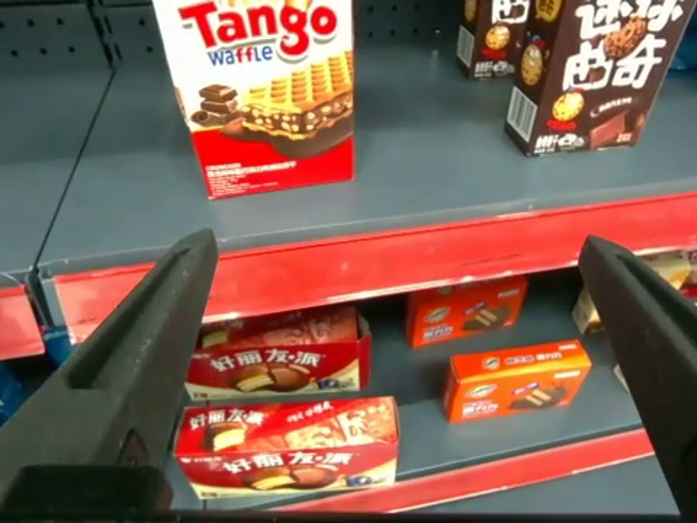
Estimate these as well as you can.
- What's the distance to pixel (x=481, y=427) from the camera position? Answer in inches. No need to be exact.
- 23 inches.
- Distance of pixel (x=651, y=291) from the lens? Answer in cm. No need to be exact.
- 10 centimeters.
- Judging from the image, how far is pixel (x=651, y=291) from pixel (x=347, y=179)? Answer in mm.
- 242 millimeters.
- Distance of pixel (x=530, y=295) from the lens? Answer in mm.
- 742 millimeters.
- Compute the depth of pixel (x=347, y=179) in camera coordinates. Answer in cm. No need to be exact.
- 32 centimeters.
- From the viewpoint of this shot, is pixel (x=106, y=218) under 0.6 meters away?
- Yes.
